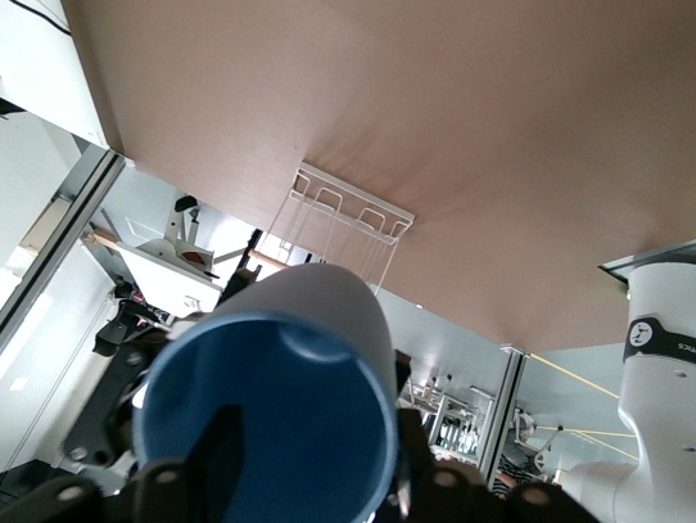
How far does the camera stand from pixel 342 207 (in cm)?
97.3

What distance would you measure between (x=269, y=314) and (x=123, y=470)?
18.4cm

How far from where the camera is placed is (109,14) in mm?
714

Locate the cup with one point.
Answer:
(274, 327)

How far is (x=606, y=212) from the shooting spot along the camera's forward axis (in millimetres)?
689

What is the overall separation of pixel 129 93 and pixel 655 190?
86.5 cm

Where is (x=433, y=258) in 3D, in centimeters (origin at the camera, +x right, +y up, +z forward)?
(18.0, 0.6, 105.0)

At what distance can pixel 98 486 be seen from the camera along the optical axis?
116 millimetres

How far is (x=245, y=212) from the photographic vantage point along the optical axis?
122.5 cm

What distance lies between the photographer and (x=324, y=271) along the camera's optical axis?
0.673 ft

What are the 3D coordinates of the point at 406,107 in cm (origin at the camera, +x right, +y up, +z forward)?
(7.7, 20.3, 65.0)

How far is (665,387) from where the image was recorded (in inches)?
25.50

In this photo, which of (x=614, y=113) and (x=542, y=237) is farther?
(x=542, y=237)

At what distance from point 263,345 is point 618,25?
17.03 inches

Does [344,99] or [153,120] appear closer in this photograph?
[344,99]

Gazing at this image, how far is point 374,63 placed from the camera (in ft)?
1.974

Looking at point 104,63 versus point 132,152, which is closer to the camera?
point 104,63

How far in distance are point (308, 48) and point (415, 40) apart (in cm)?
14.7
